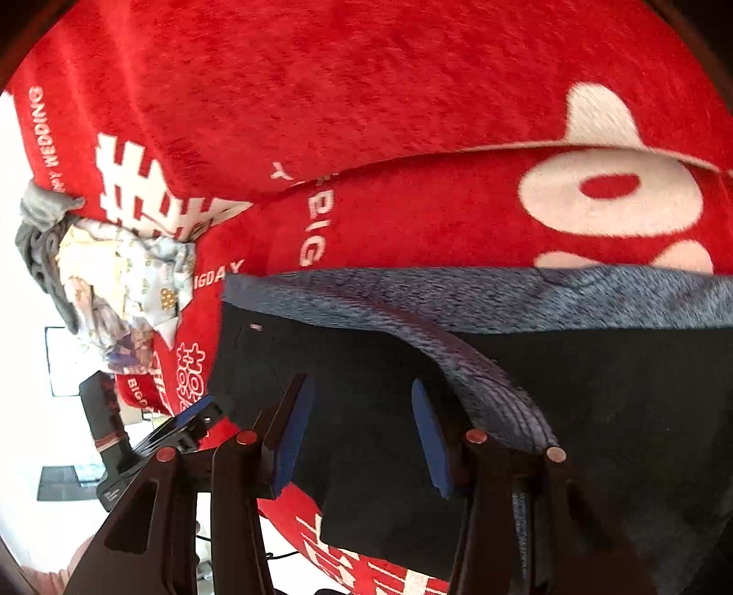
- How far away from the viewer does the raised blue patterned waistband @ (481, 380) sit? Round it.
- 11 centimetres
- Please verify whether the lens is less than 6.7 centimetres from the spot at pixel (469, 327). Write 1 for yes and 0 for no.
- 0
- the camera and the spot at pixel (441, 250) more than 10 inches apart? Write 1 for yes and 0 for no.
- 0
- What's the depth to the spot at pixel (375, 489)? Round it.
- 16 centimetres
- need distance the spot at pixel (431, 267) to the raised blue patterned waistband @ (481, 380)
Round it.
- 9 centimetres
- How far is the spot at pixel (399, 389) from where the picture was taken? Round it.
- 17 centimetres
